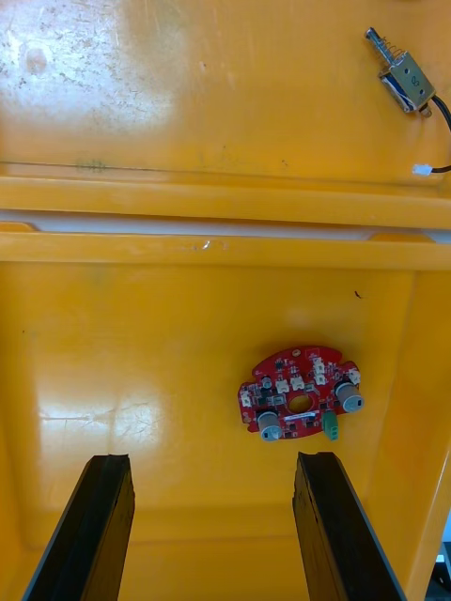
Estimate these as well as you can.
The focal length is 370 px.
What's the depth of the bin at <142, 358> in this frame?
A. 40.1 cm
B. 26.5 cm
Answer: B
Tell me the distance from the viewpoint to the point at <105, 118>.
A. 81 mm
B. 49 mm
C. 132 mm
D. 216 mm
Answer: D
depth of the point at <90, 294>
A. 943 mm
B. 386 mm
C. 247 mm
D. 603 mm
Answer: C
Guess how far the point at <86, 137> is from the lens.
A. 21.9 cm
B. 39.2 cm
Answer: A
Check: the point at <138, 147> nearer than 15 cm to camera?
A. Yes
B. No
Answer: B
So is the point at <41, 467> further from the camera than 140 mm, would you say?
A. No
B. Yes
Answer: B
